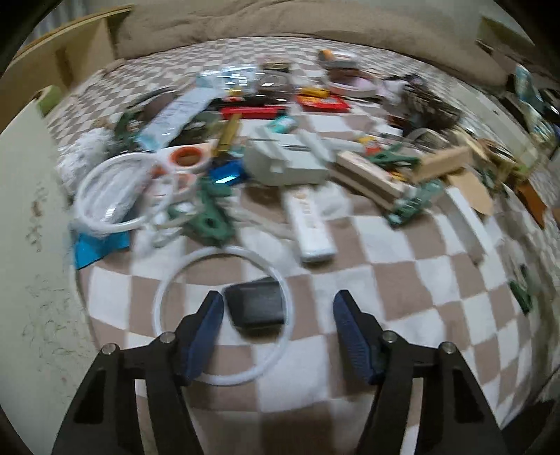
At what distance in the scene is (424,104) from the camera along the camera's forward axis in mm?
176

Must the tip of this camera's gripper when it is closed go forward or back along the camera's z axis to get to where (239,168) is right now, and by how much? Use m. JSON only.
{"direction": "forward", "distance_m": 0.033}

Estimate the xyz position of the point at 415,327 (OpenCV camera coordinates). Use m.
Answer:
(0.086, 0.054, 0.106)

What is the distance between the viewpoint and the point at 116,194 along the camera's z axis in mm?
126

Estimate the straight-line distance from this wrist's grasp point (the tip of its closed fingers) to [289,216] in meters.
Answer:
0.05

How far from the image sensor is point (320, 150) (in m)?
0.15

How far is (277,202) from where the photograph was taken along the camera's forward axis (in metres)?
0.15

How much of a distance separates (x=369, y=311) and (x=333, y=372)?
1.63 inches

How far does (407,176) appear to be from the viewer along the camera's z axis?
16.0 centimetres

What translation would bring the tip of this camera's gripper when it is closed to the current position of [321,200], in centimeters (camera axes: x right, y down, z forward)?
(3.2, -6.4, 2.2)

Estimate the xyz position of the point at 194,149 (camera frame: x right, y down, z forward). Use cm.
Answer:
(-7.2, -7.9, 16.5)

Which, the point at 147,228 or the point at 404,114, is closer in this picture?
the point at 147,228

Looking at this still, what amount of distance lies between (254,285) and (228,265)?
0.02m

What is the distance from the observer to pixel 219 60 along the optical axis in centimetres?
34.5

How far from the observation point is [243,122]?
0.695 feet

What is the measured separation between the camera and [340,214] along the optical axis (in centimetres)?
14.6

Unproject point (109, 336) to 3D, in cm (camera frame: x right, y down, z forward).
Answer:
(-10.8, 6.1, 9.6)

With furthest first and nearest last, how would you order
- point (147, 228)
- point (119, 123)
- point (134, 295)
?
point (119, 123), point (147, 228), point (134, 295)

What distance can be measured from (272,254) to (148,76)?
515mm

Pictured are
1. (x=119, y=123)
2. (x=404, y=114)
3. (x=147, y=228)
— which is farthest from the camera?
(x=404, y=114)

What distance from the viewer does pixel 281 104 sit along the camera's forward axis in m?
0.23

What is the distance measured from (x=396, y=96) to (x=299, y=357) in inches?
12.37

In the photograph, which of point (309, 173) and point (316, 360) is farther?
point (309, 173)

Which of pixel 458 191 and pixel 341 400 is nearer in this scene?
pixel 341 400

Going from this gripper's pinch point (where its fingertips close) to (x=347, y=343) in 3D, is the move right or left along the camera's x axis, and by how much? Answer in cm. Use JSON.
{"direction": "right", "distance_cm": 3.3}

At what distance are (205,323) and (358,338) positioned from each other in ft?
0.22

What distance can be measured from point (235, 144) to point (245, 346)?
17.1 cm
